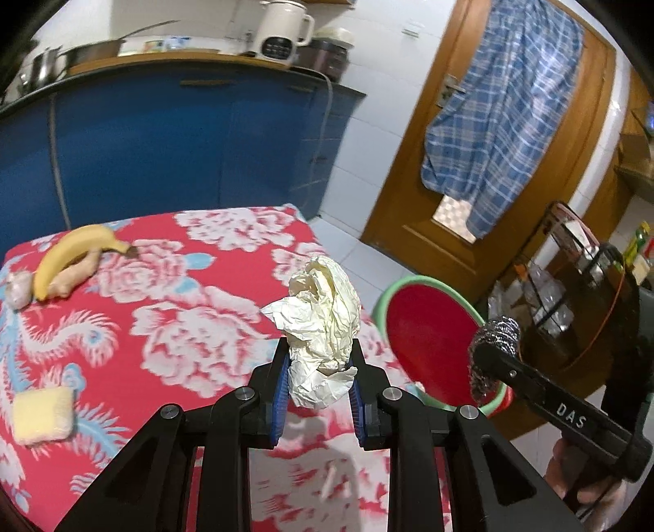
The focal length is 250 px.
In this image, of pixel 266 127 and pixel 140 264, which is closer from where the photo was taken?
pixel 140 264

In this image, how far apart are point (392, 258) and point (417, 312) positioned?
100.3 centimetres

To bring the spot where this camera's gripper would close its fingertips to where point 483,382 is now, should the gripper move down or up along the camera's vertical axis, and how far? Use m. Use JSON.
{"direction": "down", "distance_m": 0.041}

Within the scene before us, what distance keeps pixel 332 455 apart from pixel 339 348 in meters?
0.134

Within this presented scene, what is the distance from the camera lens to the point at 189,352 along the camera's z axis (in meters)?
0.199

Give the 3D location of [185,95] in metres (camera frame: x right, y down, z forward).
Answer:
(-0.307, -0.416, 0.394)

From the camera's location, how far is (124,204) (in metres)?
0.433

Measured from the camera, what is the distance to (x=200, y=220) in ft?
1.094

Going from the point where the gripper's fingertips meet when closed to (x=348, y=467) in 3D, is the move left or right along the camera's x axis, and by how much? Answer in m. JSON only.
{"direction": "right", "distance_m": 0.022}

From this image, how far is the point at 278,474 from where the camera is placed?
0.483ft

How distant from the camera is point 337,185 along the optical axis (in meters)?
1.343

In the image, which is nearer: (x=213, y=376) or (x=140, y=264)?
(x=213, y=376)

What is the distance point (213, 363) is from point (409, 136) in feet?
3.950

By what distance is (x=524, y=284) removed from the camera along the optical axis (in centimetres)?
58.1

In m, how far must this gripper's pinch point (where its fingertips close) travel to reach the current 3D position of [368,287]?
1.076

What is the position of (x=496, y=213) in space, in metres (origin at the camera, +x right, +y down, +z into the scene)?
(0.763, -0.293, 0.882)

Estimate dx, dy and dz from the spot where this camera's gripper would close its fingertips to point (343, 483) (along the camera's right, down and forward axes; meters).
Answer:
(0.017, 0.126, 0.022)

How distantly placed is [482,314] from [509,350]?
0.840 metres

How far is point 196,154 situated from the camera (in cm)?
54.0

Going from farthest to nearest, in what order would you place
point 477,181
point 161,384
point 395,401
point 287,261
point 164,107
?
1. point 477,181
2. point 164,107
3. point 287,261
4. point 161,384
5. point 395,401

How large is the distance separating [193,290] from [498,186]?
1131 mm

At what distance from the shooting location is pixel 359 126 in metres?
1.099

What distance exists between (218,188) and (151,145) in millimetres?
292

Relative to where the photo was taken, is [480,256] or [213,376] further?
[480,256]

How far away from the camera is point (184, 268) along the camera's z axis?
10.38 inches

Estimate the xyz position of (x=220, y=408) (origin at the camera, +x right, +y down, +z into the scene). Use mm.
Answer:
(-31, 39, 66)

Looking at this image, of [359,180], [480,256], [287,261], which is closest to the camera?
[287,261]
